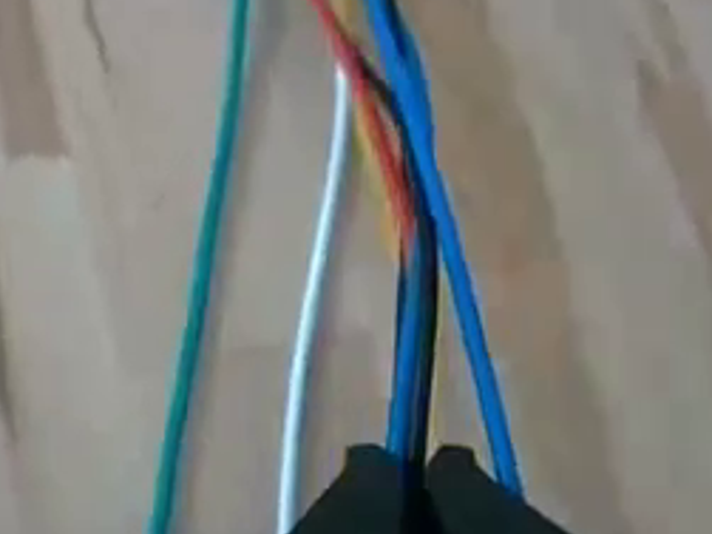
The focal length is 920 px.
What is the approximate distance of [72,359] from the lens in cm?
14.8

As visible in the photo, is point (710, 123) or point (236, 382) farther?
point (710, 123)

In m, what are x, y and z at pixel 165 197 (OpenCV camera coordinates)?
(-0.034, -0.012, 0.163)

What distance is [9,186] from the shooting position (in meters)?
0.156

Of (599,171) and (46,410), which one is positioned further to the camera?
(599,171)

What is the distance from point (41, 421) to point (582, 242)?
10.7 centimetres

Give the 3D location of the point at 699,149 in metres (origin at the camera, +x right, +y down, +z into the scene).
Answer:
(0.072, -0.025, 0.200)

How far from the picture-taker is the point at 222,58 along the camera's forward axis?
17.6 cm

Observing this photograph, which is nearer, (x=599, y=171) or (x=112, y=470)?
(x=112, y=470)

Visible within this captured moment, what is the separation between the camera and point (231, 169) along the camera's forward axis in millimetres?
168

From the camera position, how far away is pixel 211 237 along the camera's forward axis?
161mm

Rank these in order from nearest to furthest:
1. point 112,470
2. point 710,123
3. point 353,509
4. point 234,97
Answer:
point 353,509 < point 112,470 < point 234,97 < point 710,123

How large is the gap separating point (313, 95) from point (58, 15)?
50mm

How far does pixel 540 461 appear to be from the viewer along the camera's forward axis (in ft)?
0.537

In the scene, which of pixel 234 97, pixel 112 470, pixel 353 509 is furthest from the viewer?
pixel 234 97

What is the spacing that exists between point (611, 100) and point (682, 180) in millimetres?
22

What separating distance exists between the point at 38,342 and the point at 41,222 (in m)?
0.021

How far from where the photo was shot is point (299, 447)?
0.501 ft

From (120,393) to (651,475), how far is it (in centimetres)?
9.7

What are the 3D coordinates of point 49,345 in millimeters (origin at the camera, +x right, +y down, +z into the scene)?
(-50, 13, 148)

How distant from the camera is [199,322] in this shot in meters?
0.155

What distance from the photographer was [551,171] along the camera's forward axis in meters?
0.187

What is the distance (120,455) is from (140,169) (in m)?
0.051
